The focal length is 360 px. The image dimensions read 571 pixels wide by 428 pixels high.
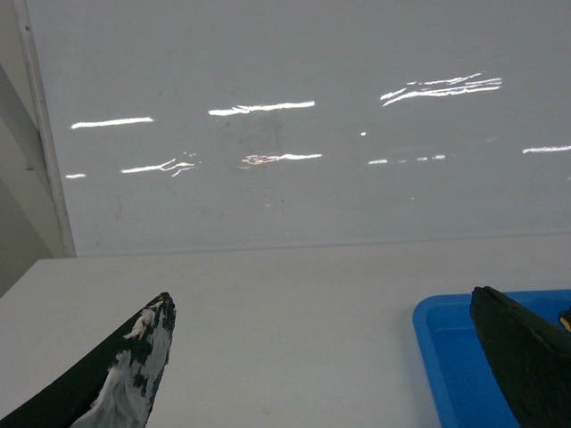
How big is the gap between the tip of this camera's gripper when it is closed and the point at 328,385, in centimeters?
29.4

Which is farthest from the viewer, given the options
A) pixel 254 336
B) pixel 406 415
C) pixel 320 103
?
pixel 320 103

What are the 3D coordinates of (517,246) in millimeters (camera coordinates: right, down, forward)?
(306, 33, 489)

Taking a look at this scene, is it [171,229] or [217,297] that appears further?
[171,229]

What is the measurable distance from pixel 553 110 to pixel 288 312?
0.444 meters

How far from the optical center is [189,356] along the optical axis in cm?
40.8

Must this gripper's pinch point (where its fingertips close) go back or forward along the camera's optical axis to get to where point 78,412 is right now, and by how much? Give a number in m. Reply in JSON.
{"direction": "back", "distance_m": 0.038}

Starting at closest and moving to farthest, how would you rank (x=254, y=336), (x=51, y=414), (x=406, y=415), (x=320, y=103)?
(x=51, y=414)
(x=406, y=415)
(x=254, y=336)
(x=320, y=103)

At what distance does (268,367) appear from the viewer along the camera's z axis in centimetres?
38.3

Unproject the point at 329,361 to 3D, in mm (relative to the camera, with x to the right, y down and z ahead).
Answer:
(38, 147, 379)

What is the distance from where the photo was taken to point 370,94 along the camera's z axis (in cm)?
49.9

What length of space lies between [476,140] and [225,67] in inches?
14.53

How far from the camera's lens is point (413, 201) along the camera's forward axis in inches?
20.80

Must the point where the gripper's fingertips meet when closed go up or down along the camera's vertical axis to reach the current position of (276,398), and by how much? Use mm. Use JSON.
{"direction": "down", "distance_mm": 152}

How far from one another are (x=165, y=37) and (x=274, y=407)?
0.498 metres

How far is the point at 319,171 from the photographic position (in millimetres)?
532

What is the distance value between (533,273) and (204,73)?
0.514m

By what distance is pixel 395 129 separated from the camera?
0.508m

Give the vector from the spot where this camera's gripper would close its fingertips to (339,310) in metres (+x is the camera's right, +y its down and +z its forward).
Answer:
(0.047, 0.084, 0.334)

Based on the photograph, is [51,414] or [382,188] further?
[382,188]

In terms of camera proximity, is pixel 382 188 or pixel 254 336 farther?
pixel 382 188

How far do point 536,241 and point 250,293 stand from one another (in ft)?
1.311

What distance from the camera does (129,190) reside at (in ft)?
1.861

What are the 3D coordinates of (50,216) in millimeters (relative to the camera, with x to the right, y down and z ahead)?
(-424, -11, 623)

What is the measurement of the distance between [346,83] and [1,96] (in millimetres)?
498

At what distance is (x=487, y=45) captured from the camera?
1.535 ft

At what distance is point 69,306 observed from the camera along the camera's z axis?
1.637 ft
